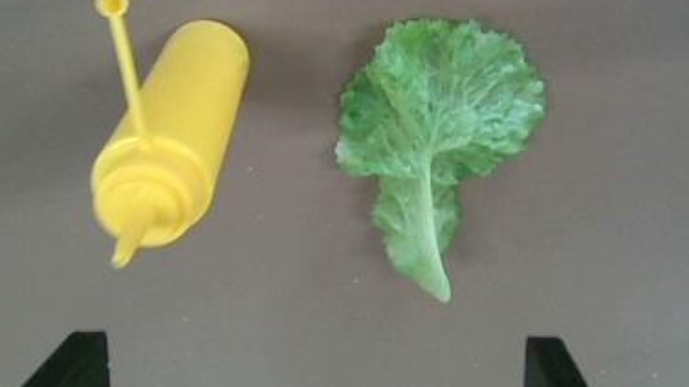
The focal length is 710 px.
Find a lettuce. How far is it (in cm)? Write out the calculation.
Pixel: (437, 120)
Opposite edges: (378, 230), (483, 25)
Size in pixels = √((483 − 378)² + (230 − 25)²) = 230 px
Real size ≈ 13.9 cm
Depth = focal length × real size ÷ size in pixels = 710 × 13.9 ÷ 230 = 42.9 cm
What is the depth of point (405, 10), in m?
0.397
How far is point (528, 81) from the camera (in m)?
0.414
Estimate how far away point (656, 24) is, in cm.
40.6
